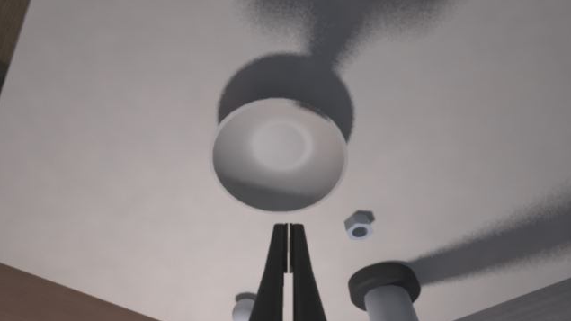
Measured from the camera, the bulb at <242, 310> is thirty-five centimetres away.
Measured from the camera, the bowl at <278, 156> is twenty-three centimetres away.
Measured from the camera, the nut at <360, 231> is twenty-eight centimetres away.
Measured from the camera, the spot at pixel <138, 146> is twenty-three centimetres away.
